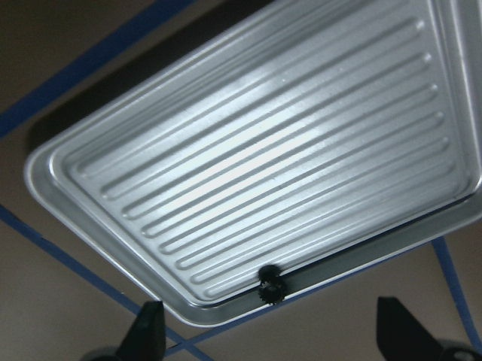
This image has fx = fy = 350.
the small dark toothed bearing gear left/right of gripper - Right
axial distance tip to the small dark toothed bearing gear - 0.103 m
